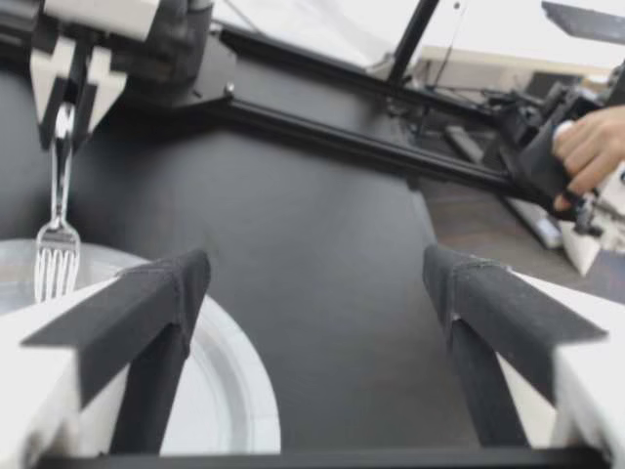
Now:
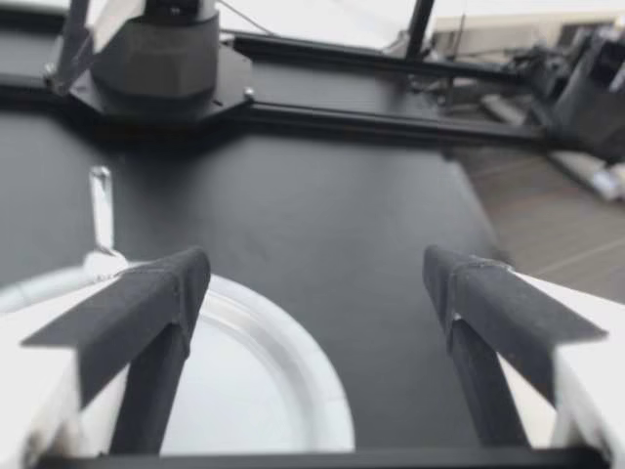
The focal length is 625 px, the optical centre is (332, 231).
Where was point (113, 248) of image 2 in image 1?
[69, 226]
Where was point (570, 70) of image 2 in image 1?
[542, 121]
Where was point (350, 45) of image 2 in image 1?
[335, 57]
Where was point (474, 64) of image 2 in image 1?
[451, 98]
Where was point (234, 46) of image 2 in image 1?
[221, 38]
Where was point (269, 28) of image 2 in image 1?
[258, 27]
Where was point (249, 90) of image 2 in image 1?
[230, 86]
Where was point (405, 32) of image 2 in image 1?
[391, 55]
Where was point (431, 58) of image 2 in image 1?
[411, 85]
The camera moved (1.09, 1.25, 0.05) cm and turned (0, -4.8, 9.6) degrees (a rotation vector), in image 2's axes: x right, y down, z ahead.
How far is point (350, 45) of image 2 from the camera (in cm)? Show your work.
Same point in image 1: (335, 57)
Lens distortion: small
With the camera's turn undone = (335, 57) rotated by (0, 4.8, -9.6) degrees = (358, 54)
Parallax in y = 54 − 45 = 9 px, too small to triangulate
Estimated depth ≈ 82.9 cm
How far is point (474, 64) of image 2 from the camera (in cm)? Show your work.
Same point in image 1: (451, 98)
Lens distortion: small
With the camera's turn undone = (451, 98) rotated by (0, 4.8, -9.6) degrees = (481, 73)
Parallax in y = 73 − 64 = 9 px, too small to triangulate
Estimated depth ≈ 85.7 cm
